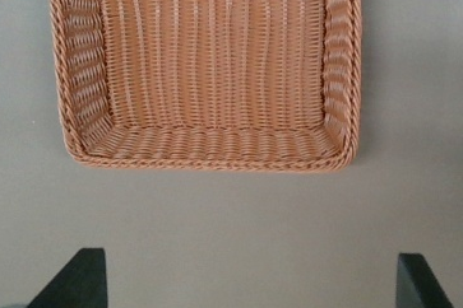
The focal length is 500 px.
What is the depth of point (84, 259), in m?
0.140
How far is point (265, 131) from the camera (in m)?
0.627
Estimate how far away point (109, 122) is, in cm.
63.1
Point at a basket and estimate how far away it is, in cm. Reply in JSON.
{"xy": [200, 61], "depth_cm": 61.5}
